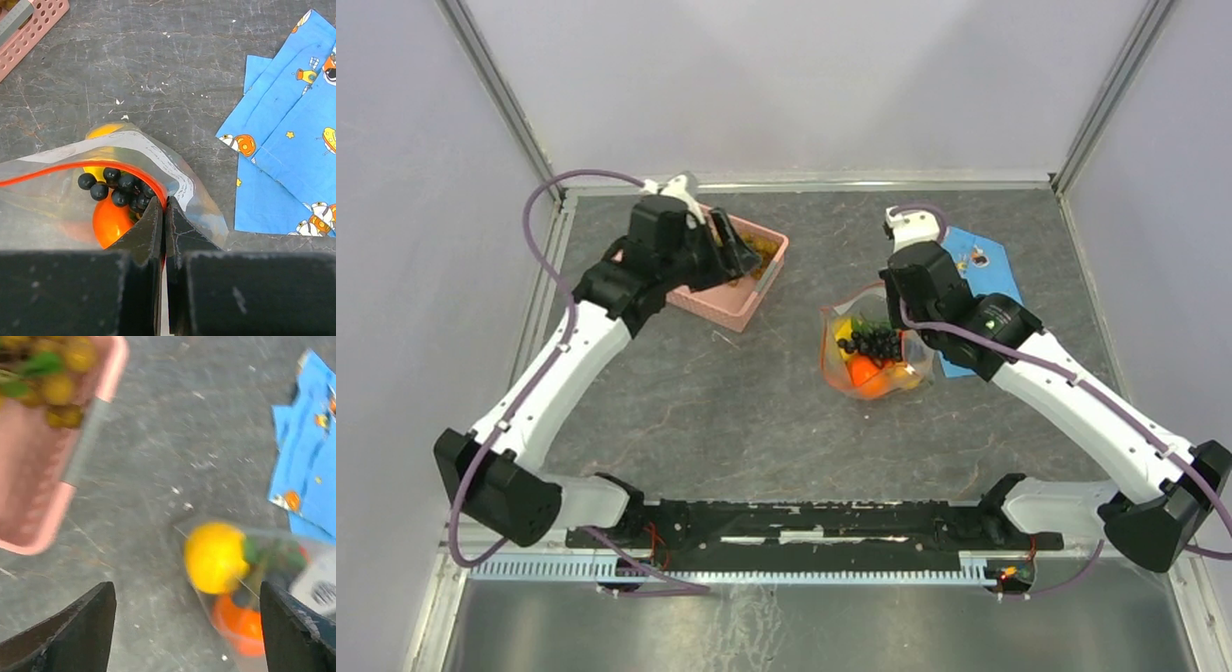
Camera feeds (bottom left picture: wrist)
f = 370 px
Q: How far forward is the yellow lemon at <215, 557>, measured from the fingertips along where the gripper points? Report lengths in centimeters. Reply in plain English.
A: The gripper's remaining advance to be level with the yellow lemon at <215, 557> is 14.9 centimeters.
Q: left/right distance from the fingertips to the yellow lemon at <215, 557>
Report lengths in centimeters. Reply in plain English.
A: The TCP must translate sideways to align with the yellow lemon at <215, 557>, by 2.8 centimeters right.
